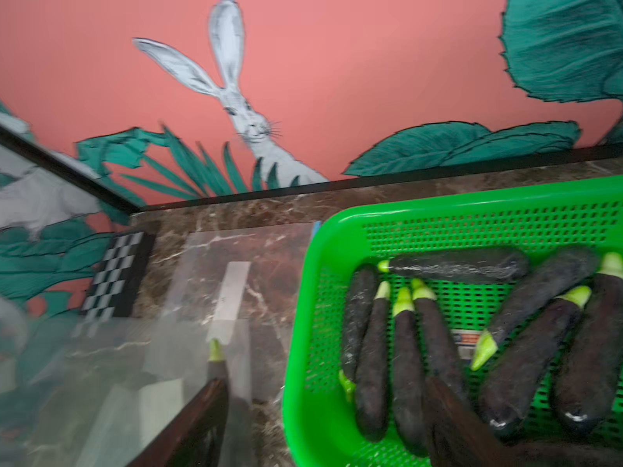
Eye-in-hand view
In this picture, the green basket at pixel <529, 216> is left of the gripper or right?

Right.

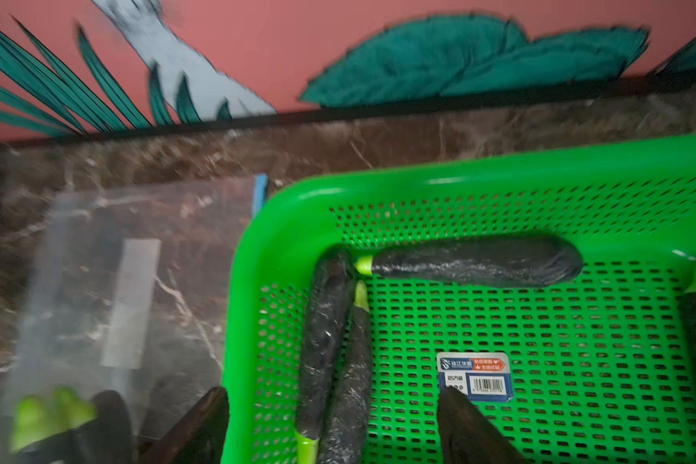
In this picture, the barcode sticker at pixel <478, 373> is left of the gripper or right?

Right.

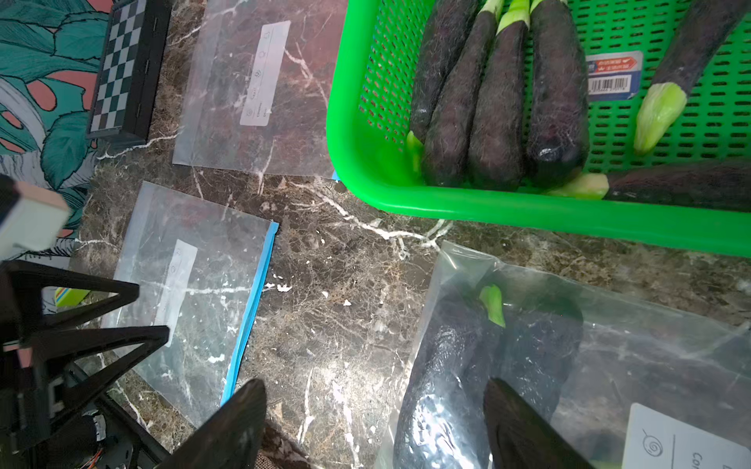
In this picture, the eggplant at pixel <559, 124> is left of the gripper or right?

Right.

